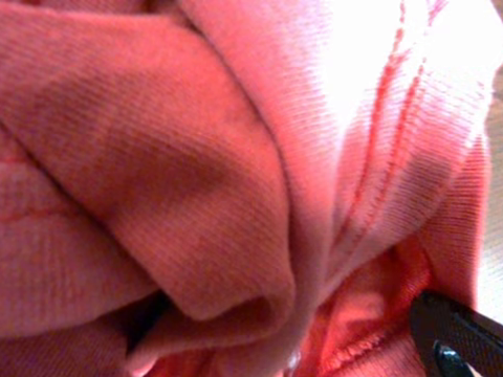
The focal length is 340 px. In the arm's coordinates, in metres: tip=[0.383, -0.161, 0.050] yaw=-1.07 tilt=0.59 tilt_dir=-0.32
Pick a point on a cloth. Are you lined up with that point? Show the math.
Cloth: pixel (215, 152)
Spot straight below the gripper: (249, 309)
Error right in the image ≈ -0.021 m
Error up in the image ≈ 0.042 m
Image right, in the arm's axes = (cos(yaw), sin(yaw)) = (cos(-1.07), sin(-1.07)) = (0.480, -0.877)
Image up, in the arm's axes = (-sin(yaw), cos(yaw)) = (0.877, 0.480)
Move = error right × image right + error up × image up = -0.021 × (0.480, -0.877) + 0.042 × (0.877, 0.480) = (0.027, 0.039) m
Goal = tip + move = (0.383, -0.161) + (0.027, 0.039) = (0.410, -0.122) m
Distance to move = √(0.027² + 0.039²) = 0.047 m
Lined up (within 0.02 m)? 0.047 ≥ 0.02, so no
